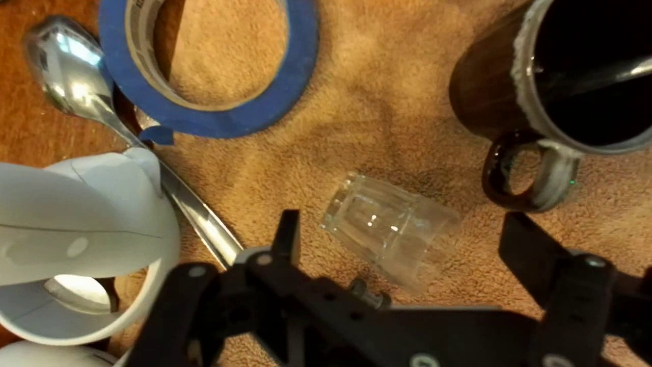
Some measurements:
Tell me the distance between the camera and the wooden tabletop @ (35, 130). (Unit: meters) 0.210 meters
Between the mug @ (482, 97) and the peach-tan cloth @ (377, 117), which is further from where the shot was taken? the peach-tan cloth
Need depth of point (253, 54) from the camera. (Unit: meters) 0.210 meters
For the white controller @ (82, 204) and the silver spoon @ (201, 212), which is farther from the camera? the silver spoon
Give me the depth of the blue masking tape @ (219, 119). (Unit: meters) 0.189 meters
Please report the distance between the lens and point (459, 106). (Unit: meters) 0.211 meters
